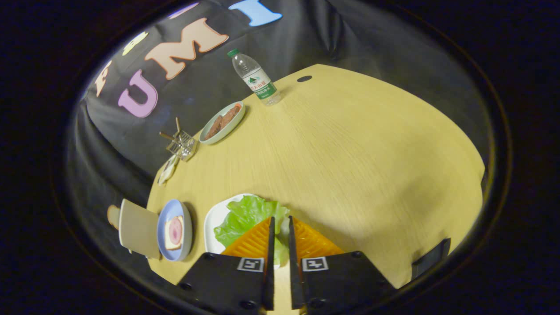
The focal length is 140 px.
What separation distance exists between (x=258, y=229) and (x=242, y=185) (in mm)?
158

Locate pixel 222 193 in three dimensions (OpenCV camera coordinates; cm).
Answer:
(-12.2, 8.6, 28.0)

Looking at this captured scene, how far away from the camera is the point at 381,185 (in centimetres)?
14.6

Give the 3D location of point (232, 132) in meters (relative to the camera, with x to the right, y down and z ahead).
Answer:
(-0.150, -0.090, 0.436)

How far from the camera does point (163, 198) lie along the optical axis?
0.449m

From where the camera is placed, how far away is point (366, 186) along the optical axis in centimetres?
15.7

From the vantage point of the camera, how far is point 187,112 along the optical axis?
657 millimetres

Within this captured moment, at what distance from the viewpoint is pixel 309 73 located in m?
0.496

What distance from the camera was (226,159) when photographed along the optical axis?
35.1 cm

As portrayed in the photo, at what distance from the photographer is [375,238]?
0.110m

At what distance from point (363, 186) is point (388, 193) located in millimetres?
37

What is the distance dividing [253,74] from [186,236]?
18.59 inches

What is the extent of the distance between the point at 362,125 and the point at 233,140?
0.328 meters

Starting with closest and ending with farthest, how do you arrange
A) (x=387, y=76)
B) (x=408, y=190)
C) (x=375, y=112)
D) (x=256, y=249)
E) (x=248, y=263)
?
1. (x=248, y=263)
2. (x=256, y=249)
3. (x=408, y=190)
4. (x=375, y=112)
5. (x=387, y=76)

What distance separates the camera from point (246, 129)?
403mm

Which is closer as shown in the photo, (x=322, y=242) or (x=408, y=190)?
(x=322, y=242)

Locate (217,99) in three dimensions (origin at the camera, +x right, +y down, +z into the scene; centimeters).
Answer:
(-33.2, -35.5, 66.7)

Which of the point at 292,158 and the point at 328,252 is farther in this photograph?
the point at 292,158

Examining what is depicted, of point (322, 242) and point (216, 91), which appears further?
point (216, 91)

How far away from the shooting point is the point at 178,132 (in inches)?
18.35

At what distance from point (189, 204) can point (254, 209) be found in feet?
0.861

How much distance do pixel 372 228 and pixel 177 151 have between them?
630 mm

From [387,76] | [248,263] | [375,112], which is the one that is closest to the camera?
[248,263]
